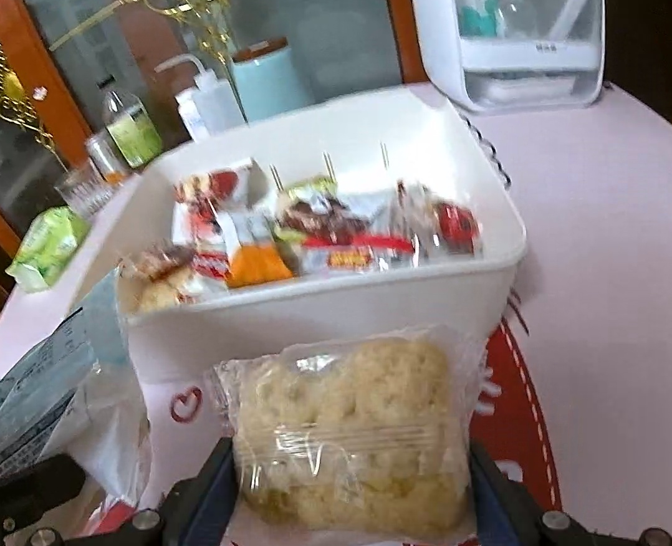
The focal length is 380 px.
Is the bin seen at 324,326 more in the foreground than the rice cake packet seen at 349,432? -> no
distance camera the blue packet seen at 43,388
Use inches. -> 4.5 in
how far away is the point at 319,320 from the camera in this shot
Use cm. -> 21.1 cm
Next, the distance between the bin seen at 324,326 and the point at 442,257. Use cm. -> 9.8 cm
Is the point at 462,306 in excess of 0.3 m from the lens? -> no
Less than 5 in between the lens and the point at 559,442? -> no
